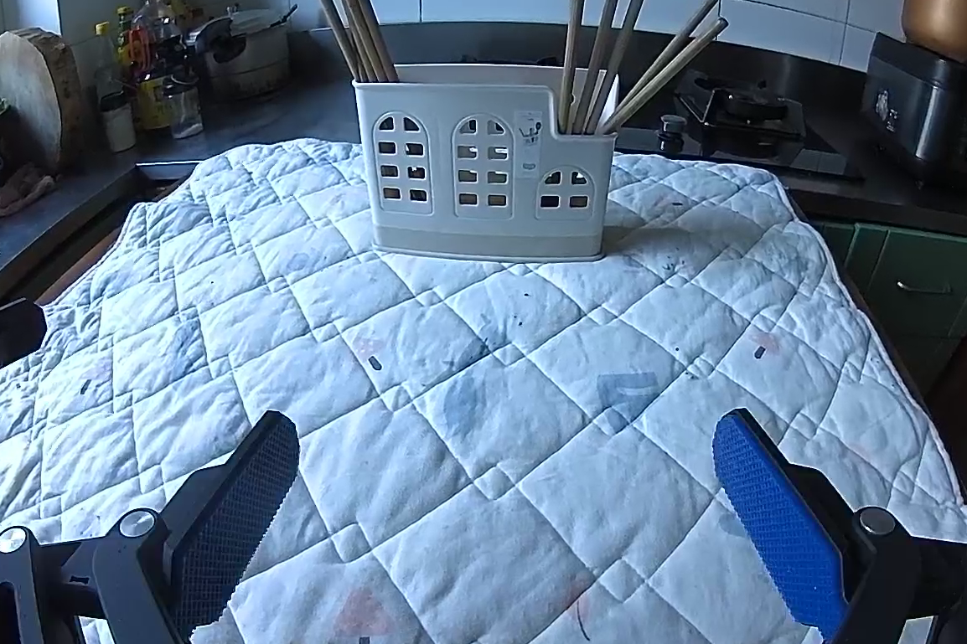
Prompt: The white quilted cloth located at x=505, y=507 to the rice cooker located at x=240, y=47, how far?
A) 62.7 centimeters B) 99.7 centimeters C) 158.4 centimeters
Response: B

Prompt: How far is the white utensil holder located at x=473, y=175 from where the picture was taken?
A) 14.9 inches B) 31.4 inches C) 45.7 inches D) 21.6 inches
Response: A

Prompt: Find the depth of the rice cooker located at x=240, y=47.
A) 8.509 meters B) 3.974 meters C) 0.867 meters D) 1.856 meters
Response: C

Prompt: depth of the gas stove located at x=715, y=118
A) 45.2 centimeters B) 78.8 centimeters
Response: B

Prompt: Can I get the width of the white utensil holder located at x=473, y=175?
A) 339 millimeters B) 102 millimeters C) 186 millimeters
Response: C

